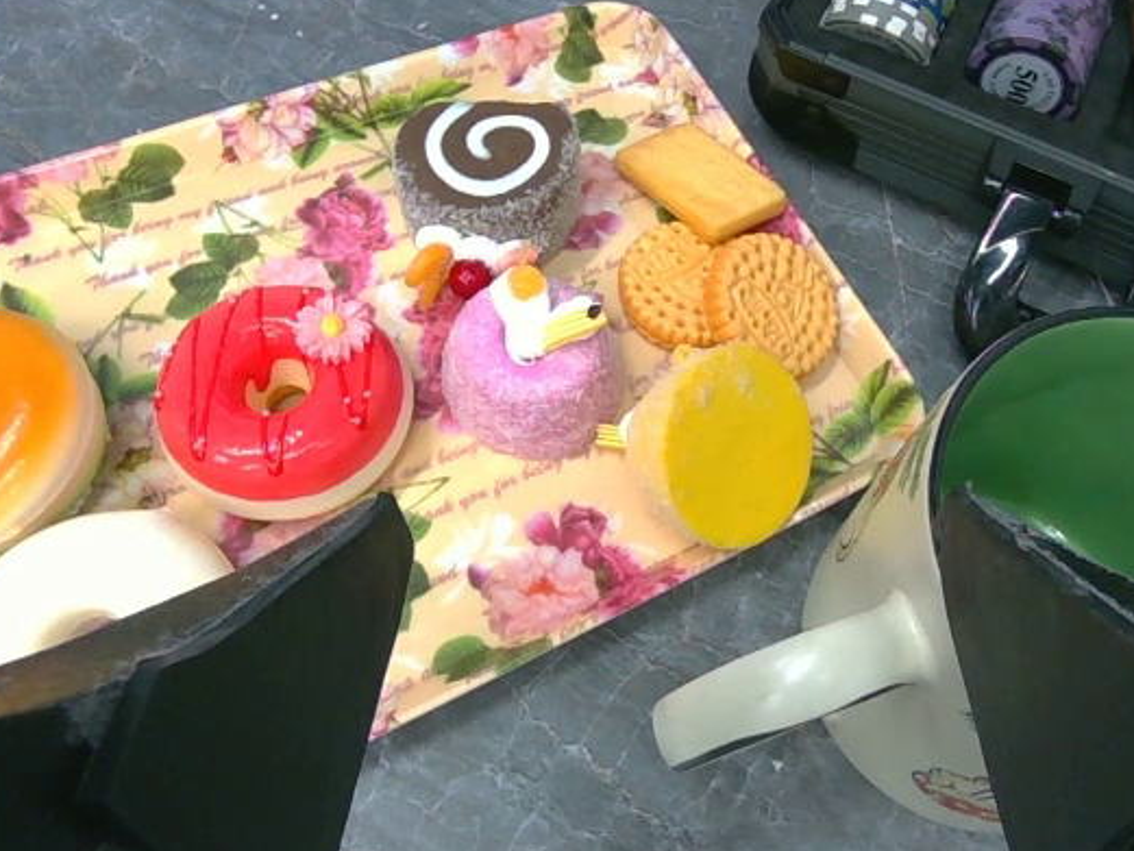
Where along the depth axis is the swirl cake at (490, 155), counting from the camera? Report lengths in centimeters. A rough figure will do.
Its depth is about 29 centimeters.
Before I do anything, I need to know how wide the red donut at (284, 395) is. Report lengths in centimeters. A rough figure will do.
Somewhere near 7 centimeters.
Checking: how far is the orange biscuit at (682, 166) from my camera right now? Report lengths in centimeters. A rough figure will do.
The depth is 32 centimeters.
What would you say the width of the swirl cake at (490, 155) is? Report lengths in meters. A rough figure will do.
About 0.06 meters.
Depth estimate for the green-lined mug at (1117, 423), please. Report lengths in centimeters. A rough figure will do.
The green-lined mug at (1117, 423) sits about 23 centimeters away.
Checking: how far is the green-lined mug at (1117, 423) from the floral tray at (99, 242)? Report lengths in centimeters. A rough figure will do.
approx 31 centimeters
